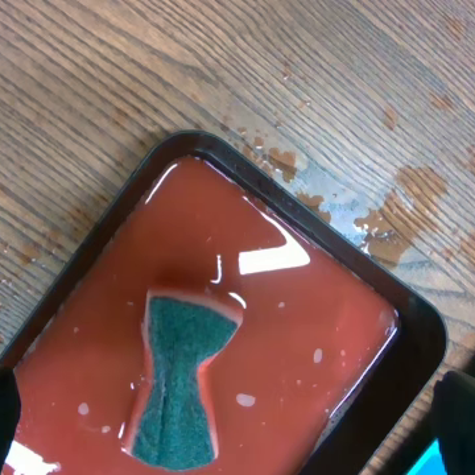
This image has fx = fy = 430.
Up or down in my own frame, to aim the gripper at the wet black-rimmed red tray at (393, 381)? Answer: down
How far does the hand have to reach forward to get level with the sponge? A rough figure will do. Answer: around 11 centimeters
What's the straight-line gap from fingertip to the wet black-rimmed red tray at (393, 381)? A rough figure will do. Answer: around 19 centimeters
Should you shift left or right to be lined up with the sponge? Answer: left
